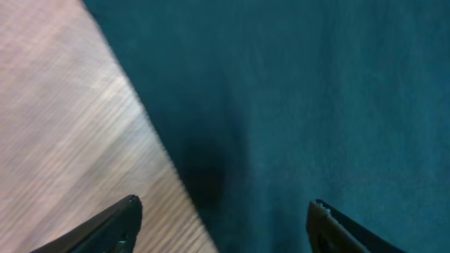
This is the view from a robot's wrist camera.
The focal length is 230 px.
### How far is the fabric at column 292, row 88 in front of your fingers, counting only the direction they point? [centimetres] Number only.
8.9

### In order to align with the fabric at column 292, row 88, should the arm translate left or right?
right

